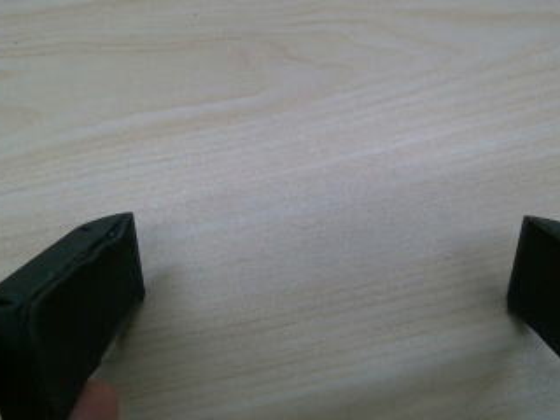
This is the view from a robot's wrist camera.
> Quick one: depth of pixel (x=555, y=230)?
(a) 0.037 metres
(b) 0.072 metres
(b)
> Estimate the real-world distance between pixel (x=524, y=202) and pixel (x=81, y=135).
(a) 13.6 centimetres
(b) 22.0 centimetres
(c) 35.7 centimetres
(a)
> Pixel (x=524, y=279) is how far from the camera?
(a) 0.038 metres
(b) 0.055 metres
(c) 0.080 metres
(c)
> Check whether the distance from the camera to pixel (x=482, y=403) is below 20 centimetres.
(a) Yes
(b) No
(a)
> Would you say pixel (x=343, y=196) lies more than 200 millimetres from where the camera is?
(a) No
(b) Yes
(a)
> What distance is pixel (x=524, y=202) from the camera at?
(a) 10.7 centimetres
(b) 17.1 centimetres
(a)
